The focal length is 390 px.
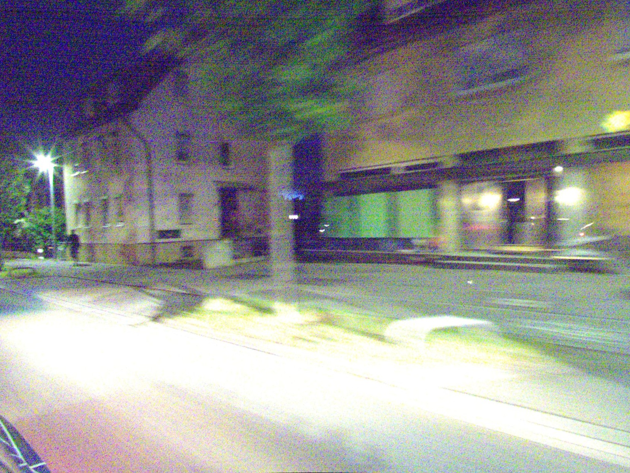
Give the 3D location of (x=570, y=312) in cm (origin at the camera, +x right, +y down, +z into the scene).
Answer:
(383, 110, 586)

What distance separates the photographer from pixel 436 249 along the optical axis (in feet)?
39.5

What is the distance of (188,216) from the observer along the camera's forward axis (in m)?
20.1

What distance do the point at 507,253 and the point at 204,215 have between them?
14762 millimetres

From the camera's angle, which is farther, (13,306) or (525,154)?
(525,154)

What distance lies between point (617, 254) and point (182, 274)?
1290 centimetres

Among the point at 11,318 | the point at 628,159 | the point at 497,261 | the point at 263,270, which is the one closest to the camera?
the point at 11,318

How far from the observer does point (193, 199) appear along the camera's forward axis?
2025 cm

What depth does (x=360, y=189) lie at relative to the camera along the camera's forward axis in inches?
559

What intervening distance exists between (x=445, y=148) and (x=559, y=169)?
3083 mm

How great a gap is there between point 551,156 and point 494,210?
288cm

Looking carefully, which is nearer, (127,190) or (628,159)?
(628,159)

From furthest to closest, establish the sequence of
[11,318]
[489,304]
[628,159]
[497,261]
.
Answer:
[497,261] → [628,159] → [11,318] → [489,304]

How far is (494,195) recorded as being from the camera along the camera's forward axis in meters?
12.2

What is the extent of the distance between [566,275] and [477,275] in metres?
1.88

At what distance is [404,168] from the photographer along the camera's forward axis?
13413 mm

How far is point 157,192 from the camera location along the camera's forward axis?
1873cm

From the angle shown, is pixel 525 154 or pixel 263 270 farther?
pixel 263 270

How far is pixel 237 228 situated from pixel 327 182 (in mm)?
9001

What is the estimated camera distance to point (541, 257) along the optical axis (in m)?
10.1

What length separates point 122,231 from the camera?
18943 mm

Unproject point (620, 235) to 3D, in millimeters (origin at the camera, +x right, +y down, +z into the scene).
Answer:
(6831, -32, 8734)

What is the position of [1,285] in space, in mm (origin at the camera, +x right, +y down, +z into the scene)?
(-11590, 1773, 14593)
